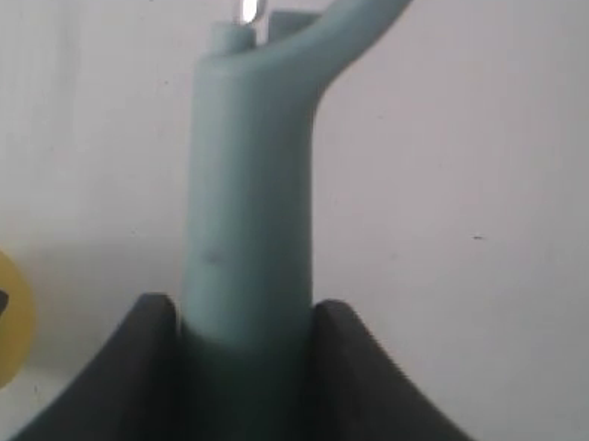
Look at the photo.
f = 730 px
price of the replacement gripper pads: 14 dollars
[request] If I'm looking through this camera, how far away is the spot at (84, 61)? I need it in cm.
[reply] 32.9 centimetres
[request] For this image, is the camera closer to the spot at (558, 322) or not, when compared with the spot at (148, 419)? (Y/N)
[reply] N
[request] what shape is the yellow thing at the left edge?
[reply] it looks rounded, with a curved edge, though part of it is cut off.
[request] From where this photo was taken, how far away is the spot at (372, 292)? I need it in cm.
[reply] 36.1 centimetres
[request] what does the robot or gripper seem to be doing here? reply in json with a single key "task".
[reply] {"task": "holding or grasping a handled object above a pale surface"}
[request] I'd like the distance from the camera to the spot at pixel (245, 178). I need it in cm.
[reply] 10.3 centimetres
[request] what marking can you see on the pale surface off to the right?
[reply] there's a small dark mark on it.
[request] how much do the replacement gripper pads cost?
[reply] 14 dollars
